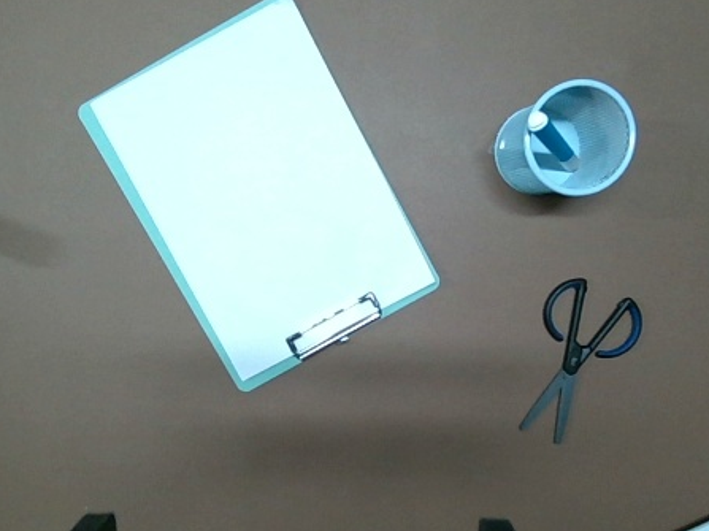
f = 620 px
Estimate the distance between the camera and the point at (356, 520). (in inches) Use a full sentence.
Measured from the camera, the point at (356, 520) is 23.6 inches away.
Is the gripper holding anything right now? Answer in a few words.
No, nothing
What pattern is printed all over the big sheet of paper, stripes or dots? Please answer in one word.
Neither
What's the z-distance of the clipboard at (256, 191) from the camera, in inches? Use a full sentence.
From where the picture was taken, the clipboard at (256, 191) is about 22.9 inches away.
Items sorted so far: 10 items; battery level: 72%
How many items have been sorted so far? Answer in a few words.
10 items
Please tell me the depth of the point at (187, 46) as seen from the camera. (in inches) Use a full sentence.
From the viewpoint of this photo, the point at (187, 46) is 22.6 inches away.
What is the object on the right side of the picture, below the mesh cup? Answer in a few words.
A pair of open scissors
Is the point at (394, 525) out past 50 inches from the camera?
No.
